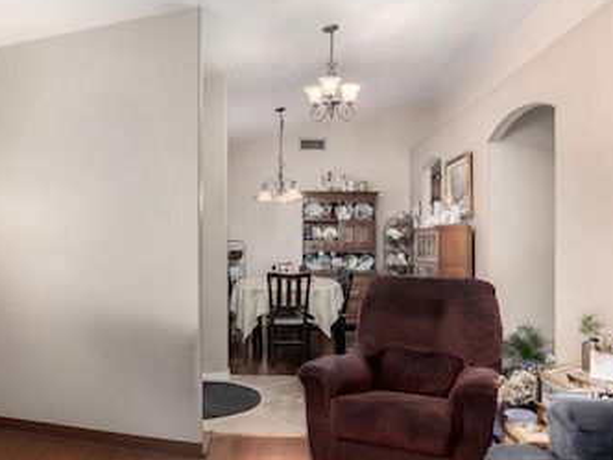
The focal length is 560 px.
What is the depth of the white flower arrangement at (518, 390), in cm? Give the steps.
Opposite edges: (497, 390), (539, 390)
True span: about 19.7 cm
Span in pixels = 539 - 497 = 42 px
Distance = focal length * true span / span in pixels = 560 * 19.7 / 42 = 262.7 cm
